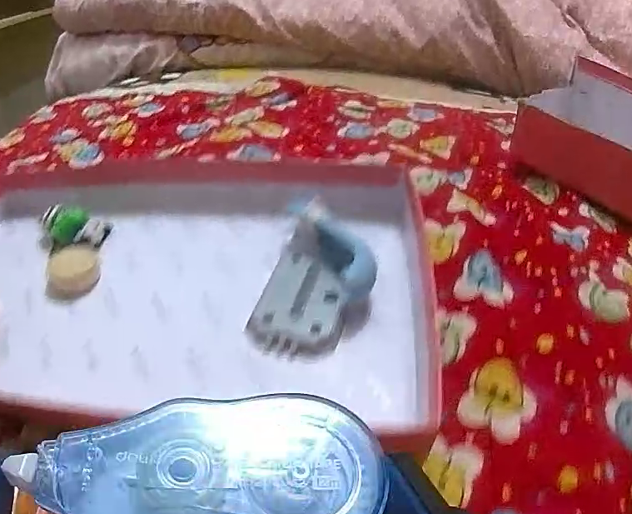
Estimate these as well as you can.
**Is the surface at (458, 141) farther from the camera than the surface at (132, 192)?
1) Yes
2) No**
1)

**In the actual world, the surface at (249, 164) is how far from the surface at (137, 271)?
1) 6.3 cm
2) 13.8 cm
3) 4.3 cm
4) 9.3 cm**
4)

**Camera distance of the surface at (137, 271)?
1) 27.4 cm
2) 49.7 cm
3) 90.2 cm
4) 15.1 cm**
1)

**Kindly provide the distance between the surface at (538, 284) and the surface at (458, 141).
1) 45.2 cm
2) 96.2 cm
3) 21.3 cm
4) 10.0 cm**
3)

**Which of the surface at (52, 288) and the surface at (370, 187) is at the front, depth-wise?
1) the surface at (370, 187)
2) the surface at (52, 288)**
2)

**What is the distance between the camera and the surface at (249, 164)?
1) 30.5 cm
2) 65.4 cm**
1)

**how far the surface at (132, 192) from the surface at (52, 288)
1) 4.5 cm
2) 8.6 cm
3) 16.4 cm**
2)

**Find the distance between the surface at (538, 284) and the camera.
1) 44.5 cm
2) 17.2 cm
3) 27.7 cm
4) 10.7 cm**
3)

